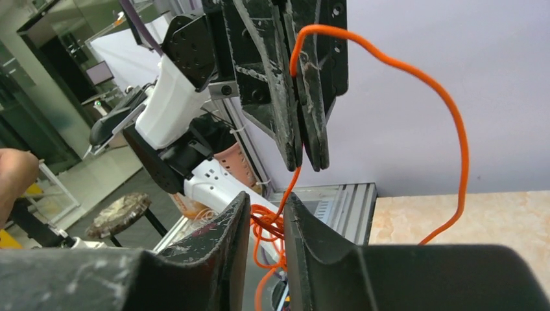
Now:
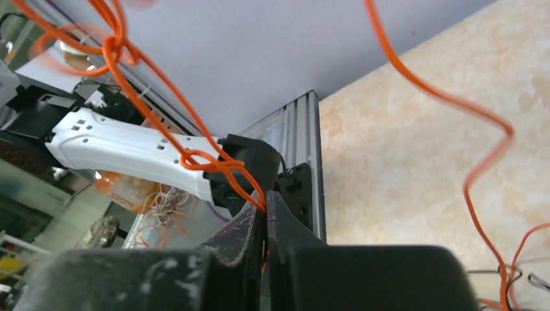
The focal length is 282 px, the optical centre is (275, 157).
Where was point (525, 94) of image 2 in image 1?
out of view
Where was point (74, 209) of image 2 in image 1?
[102, 162]
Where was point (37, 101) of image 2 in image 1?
[187, 143]
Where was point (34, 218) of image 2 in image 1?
[67, 154]
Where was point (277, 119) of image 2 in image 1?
[335, 194]
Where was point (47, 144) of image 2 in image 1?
[186, 180]
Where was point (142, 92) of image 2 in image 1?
[237, 129]
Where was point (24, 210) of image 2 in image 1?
[62, 146]
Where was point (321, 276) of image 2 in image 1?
on the gripper
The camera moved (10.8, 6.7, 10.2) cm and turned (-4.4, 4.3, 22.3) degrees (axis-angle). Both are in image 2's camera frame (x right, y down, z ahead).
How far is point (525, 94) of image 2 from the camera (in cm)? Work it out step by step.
Match in image 1: out of view, so can't triangulate
Estimated depth: about 29.9 cm
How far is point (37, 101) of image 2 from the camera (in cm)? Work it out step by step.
Match in image 1: (187, 143)
Lens distortion: small
Corrected for the turn = (187, 143) rotated by (4.4, -4.3, -22.3) degrees = (161, 161)
Parallax in x = 161 - 37 = 124 px
Pixels from centre = 161 - 275 = -114 px
Depth = (focal length * move right - pixels from centre * move ahead) / parallax = (282 * 10.8 - (-114) * 10.2) / 124 = (3045.6 - (-1162.8)) / 124 = 4208.4 / 124 = 33.9 cm
